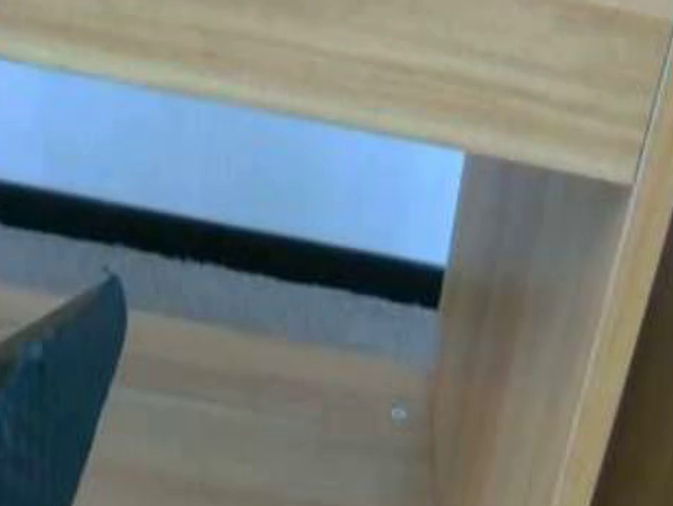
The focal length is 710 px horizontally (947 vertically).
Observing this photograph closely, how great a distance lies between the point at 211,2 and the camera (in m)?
0.26

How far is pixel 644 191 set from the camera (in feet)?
0.86

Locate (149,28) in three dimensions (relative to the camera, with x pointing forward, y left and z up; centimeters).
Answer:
(26.1, 6.7, 6.0)

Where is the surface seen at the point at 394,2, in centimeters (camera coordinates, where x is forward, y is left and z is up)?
(25.0, -2.1, 6.5)

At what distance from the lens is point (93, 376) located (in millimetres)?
112

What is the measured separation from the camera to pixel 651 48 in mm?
247

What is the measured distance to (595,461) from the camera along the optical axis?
0.992 ft

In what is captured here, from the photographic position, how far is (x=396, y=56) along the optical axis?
0.842 ft

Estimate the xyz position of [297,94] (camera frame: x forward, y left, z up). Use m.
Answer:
(0.265, 0.014, 0.044)

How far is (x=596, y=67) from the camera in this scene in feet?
0.82

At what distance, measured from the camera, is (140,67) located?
26.7 centimetres

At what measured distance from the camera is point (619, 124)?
257 millimetres

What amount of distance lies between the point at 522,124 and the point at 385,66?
0.05m

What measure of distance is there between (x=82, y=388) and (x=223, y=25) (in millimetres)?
168
